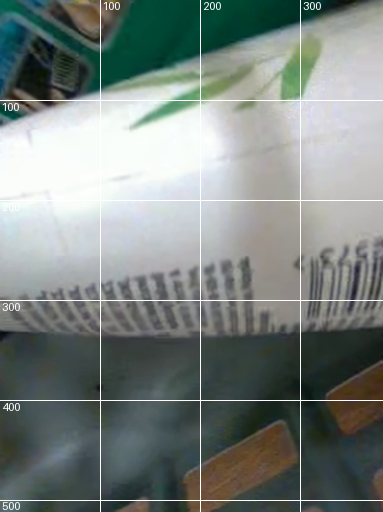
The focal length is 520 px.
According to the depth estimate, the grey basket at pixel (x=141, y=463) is 5in from the camera.
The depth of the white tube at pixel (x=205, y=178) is 2in.
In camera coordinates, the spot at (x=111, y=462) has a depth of 5in.
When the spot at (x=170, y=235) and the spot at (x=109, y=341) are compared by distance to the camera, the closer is the spot at (x=170, y=235).
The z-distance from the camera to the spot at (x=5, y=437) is 5in.
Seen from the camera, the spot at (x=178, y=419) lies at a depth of 5in.
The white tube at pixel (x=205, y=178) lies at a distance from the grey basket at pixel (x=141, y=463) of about 3in.
